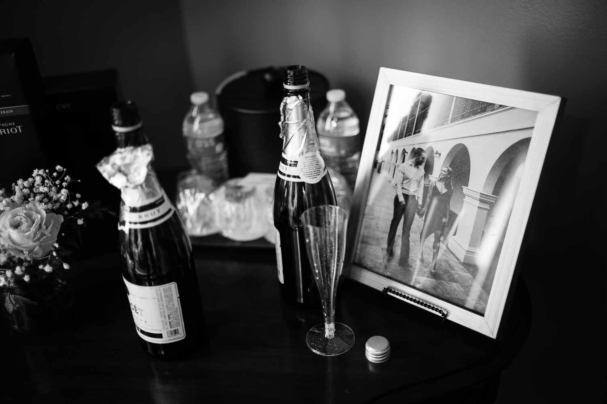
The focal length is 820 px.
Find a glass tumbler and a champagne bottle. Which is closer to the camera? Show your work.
Glass tumbler: pixel (196, 203), depth ≈ 118.7 cm
Champagne bottle: pixel (151, 245), depth ≈ 88.4 cm
Comparison: 88.4 < 118.7
Closer: champagne bottle
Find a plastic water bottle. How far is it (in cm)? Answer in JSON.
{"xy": [339, 135], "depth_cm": 122.0}
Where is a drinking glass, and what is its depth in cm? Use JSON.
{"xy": [326, 275], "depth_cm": 89.4}
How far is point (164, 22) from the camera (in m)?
1.405
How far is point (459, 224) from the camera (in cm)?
92.0
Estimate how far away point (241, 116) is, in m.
1.187
